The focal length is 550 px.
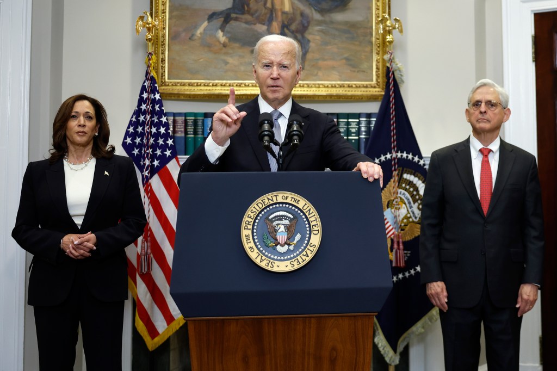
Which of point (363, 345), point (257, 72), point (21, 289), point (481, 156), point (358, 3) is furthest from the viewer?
point (358, 3)

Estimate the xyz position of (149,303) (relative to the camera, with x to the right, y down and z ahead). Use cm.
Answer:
(-94, 86, 396)

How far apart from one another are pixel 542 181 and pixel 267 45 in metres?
2.76

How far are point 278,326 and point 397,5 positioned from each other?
11.8ft

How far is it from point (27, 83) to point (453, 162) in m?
2.98

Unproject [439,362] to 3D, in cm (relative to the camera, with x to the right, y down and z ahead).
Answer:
(124, 136, 420)

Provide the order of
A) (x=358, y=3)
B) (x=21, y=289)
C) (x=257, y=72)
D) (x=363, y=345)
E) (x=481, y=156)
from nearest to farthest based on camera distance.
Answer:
(x=363, y=345) < (x=257, y=72) < (x=481, y=156) < (x=21, y=289) < (x=358, y=3)

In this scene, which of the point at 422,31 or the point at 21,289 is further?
the point at 422,31

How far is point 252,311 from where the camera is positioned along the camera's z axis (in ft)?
5.25

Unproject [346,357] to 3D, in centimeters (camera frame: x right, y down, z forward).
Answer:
(21, 52, 164)

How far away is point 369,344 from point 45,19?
367cm

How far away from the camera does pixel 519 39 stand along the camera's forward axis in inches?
162

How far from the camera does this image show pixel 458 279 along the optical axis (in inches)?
119

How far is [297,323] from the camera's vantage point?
5.34 feet

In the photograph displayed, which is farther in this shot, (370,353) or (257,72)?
(257,72)

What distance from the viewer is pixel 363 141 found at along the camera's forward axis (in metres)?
4.29

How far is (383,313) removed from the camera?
3994 millimetres

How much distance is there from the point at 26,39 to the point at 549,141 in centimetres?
389

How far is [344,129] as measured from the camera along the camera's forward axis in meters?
4.32

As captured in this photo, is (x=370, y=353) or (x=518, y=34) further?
(x=518, y=34)

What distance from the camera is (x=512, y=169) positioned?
307 cm

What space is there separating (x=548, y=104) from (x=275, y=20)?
220 centimetres

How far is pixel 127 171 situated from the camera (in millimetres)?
3195
